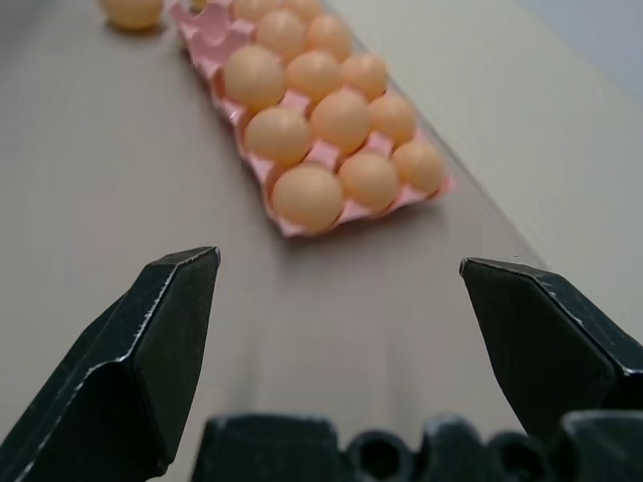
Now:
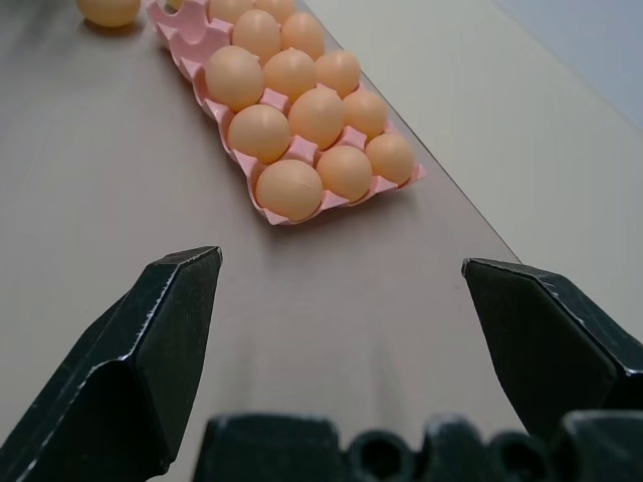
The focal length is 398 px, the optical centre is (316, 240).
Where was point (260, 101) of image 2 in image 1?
[281, 103]
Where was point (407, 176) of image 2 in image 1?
[435, 188]
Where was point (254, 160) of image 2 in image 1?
[271, 164]
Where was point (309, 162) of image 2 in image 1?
[331, 167]
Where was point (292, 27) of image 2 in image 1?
[318, 28]
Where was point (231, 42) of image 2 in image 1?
[253, 43]
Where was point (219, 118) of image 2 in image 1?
[236, 121]
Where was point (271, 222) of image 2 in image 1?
[286, 233]
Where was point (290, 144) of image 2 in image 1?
[311, 147]
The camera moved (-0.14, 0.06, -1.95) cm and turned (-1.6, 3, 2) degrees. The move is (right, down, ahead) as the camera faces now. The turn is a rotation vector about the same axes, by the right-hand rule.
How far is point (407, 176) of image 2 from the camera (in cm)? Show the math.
Match in image 1: (435, 188)
Lens distortion: small
Without the rotation = (435, 188) rotated by (1.6, -3, -2) degrees = (411, 174)
Parallax in x = 411 - 407 = 4 px, too small to triangulate
Depth by eye ≈ 27.8 cm
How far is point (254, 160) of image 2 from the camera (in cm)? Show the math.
Match in image 1: (271, 164)
Lens distortion: small
Without the rotation = (271, 164) rotated by (1.6, -3, -2) degrees = (247, 154)
Parallax in x = 247 - 254 = -7 px, too small to triangulate
Depth by eye ≈ 25.4 cm
